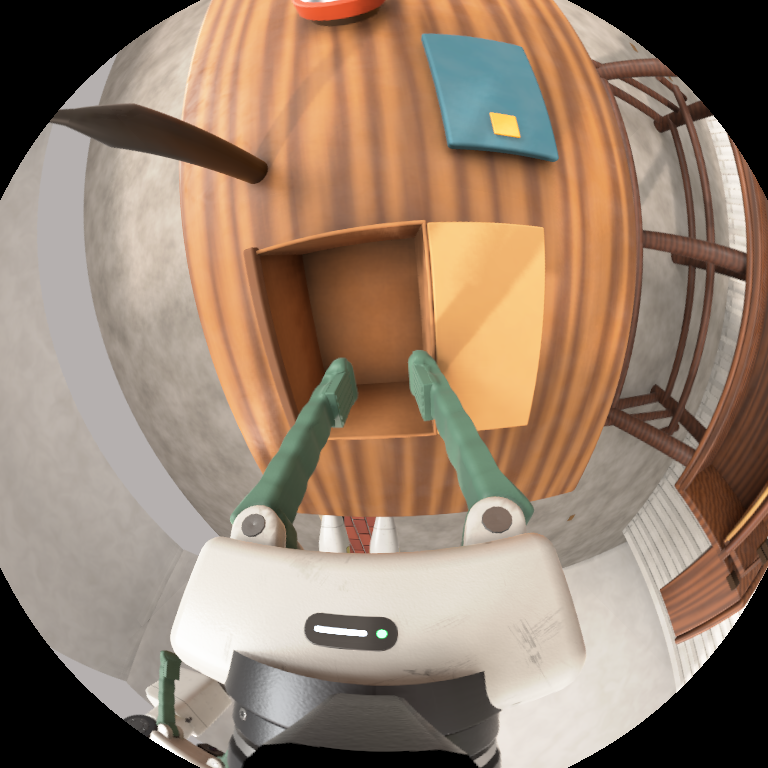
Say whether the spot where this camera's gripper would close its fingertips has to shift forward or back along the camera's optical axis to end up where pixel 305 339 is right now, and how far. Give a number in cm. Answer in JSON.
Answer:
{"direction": "forward", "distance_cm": 6.3}

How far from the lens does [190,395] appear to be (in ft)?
4.46

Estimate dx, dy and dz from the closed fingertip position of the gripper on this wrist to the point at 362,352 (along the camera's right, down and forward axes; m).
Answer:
(-0.022, -0.029, 0.101)

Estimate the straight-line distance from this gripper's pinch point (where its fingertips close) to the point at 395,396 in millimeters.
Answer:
89

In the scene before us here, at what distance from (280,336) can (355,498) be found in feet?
1.04

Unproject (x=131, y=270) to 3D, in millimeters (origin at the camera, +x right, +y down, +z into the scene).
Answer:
(-1638, -737, 961)

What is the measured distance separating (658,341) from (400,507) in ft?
6.27

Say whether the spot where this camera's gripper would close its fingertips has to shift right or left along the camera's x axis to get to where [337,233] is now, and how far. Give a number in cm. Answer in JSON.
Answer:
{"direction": "left", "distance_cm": 2.8}

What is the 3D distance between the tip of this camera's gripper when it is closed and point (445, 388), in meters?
0.06

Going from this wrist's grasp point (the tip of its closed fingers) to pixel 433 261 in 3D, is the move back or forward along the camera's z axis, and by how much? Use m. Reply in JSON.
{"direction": "back", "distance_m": 0.035}

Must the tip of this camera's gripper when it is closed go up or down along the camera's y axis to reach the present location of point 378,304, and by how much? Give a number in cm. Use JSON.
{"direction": "up", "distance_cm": 7.6}

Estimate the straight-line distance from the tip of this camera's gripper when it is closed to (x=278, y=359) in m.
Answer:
0.08

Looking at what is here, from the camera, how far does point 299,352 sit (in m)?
0.23

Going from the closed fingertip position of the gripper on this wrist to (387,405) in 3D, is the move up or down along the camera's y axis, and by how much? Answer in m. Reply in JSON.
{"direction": "down", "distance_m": 0.026}

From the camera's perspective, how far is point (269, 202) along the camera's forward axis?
0.675 ft

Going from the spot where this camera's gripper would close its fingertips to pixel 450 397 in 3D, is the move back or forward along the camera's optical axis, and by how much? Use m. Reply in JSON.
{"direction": "back", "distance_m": 0.052}

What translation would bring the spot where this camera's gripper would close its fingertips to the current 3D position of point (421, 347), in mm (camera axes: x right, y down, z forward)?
(41, -34, 95)

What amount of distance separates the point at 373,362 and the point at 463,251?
0.17m

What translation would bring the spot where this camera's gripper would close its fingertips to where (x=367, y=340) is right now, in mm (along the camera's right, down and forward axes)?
(-17, -41, 95)

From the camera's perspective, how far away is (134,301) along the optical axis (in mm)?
1060
